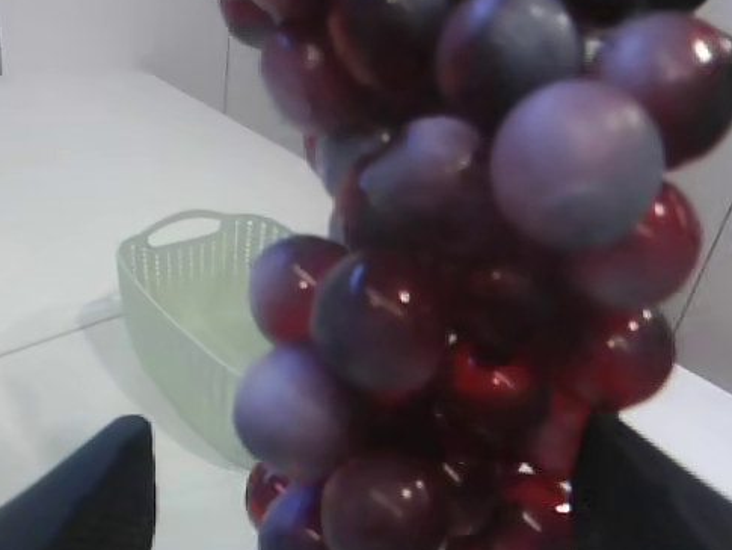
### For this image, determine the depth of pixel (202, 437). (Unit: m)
0.529 meters

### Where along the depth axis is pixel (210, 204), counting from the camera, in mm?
833 millimeters

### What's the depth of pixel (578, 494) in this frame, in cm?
11.5 centimeters

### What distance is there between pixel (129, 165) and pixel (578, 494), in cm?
84.8 centimeters

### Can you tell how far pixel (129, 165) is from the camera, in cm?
88.4 centimeters

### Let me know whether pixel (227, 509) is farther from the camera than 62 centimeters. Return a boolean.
False

